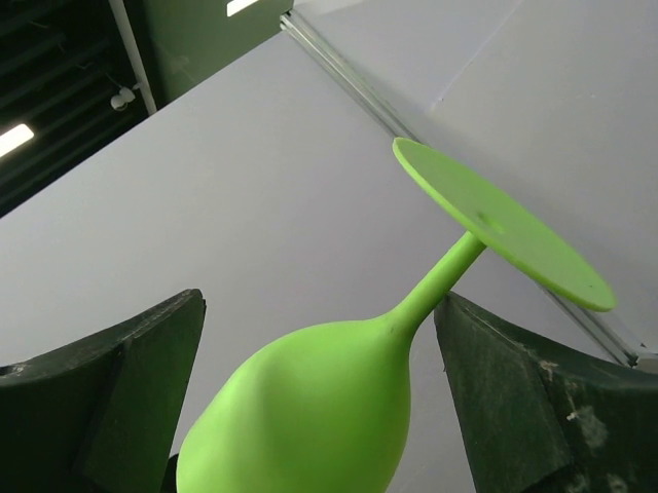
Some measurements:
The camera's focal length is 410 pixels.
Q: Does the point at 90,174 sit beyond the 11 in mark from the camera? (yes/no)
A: yes
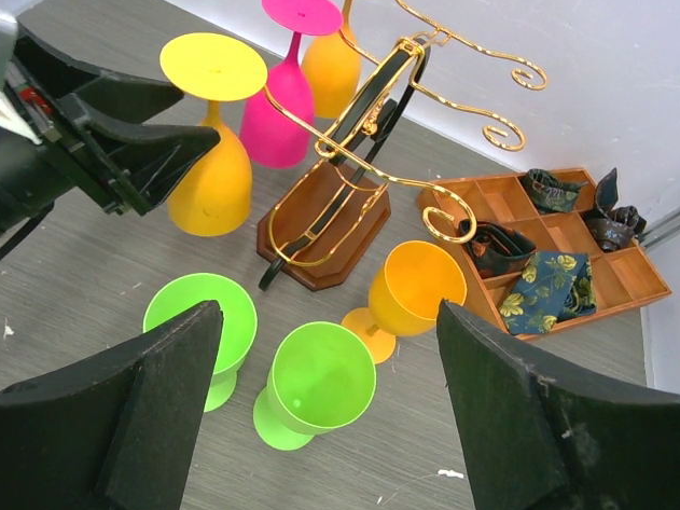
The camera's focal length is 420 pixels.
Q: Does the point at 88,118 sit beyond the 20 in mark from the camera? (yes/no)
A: no
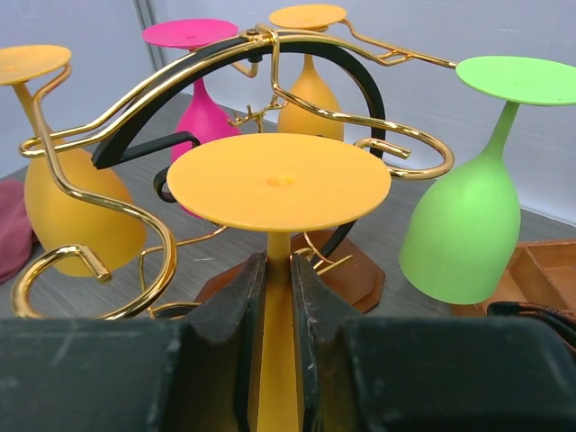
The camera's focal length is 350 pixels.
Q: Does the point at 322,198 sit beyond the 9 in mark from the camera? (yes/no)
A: no
